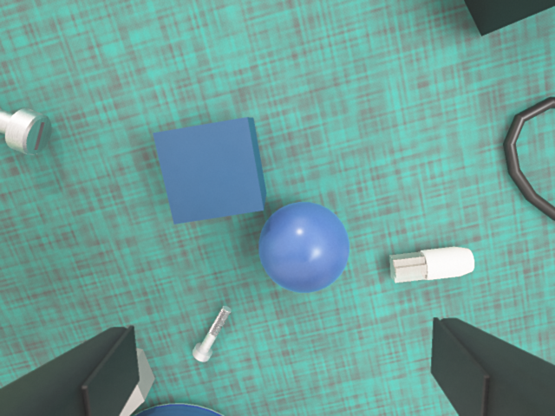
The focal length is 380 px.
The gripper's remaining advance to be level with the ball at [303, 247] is 1.8 in.
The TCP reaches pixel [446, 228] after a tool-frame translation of 3.2 in to the right, 0.6 in up and 3.3 in forward.
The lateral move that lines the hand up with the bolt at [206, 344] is 1.5 in to the left.
